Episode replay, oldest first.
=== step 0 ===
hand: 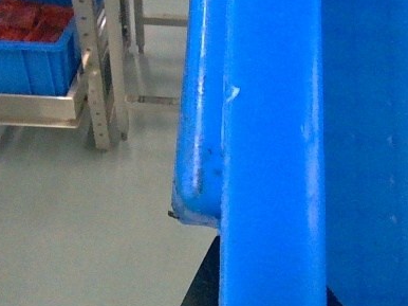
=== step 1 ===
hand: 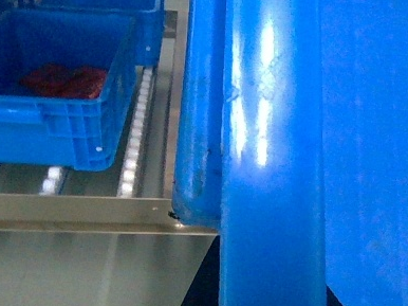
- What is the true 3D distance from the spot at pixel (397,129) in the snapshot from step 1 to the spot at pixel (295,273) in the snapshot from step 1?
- 193 millimetres
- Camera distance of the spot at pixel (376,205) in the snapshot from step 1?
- 221 millimetres
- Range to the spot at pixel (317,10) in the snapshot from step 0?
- 69 millimetres
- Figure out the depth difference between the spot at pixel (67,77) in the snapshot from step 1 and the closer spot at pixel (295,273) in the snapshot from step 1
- 1031 millimetres
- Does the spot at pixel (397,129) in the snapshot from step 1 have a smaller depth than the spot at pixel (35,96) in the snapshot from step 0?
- Yes
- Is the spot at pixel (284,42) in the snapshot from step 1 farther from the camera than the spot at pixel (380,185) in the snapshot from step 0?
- No
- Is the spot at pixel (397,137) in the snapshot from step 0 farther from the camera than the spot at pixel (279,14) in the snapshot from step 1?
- Yes
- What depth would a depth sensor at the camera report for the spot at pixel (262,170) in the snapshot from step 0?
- 64 millimetres
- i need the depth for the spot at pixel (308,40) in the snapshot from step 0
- 68 millimetres
